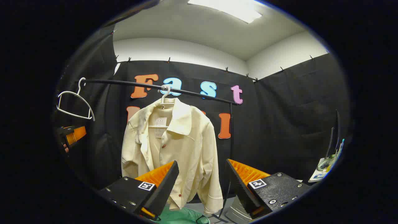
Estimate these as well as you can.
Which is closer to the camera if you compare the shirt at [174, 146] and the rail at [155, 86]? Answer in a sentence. Between the shirt at [174, 146] and the rail at [155, 86], the lens is nearest to the shirt.
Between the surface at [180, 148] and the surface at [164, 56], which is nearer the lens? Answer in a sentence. For the surface at [164, 56] versus the surface at [180, 148], closer to the camera is the surface at [180, 148].
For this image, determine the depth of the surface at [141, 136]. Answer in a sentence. The estimated depth of the surface at [141, 136] from the camera is 12.8 inches.
